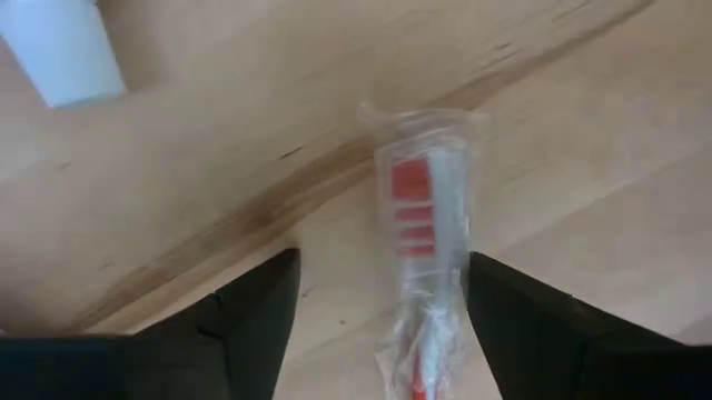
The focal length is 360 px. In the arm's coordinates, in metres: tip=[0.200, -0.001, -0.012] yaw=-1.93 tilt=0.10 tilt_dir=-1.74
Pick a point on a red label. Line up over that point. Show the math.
Red label: at (425, 211)
Where the gripper would land: (385, 260)
Offset right in the picture ~ 0.009 m
Offset up in the picture ~ 0.017 m
Picture right, in the arm's axes = (cos(yaw), sin(yaw)) = (cos(-1.93), sin(-1.93)) = (-0.352, -0.936)
Picture up, in the arm's axes = (-sin(yaw), cos(yaw)) = (0.936, -0.352)
Move = offset right * picture right + offset up * picture up = 0.009 * (-0.352, -0.936) + 0.017 * (0.936, -0.352) = (0.013, -0.014) m
Goal = tip + move = (0.200, -0.001) + (0.013, -0.014) = (0.213, -0.015) m
Distance to move = sqrt(0.013**2 + (-0.014)**2) = 0.019 m
Lined up already (within 0.02 m)? 0.019 < 0.02, so yes
